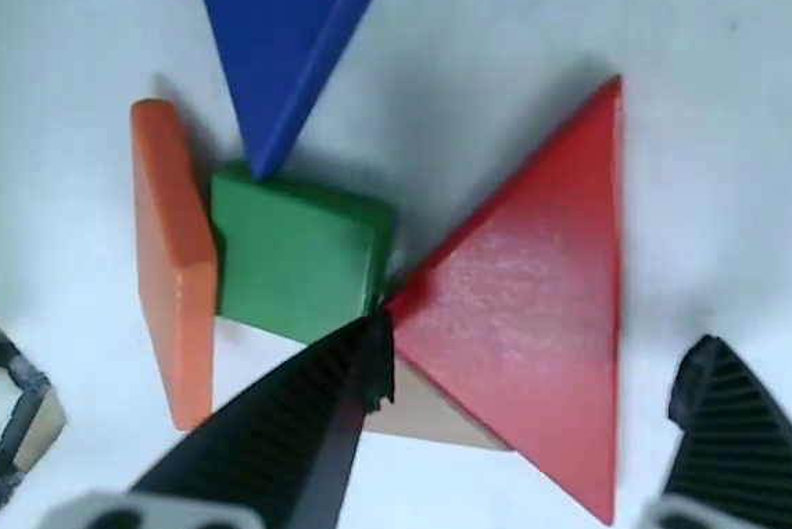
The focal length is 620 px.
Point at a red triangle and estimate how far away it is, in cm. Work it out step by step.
Pixel: (506, 317)
Opposite edges: (399, 294), (619, 300)
Size in the image = √((619 − 399)² + (300 − 294)²) = 220 px
Real size ≈ 4.7 cm
Depth = focal length × real size ÷ size in the image = 620 × 4.7 ÷ 220 = 13.2 cm
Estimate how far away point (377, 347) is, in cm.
12.3
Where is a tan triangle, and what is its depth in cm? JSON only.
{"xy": [423, 414], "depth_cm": 15.4}
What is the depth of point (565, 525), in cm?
16.5
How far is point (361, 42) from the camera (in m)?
0.123
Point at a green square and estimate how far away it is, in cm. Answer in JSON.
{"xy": [303, 247], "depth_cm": 13.5}
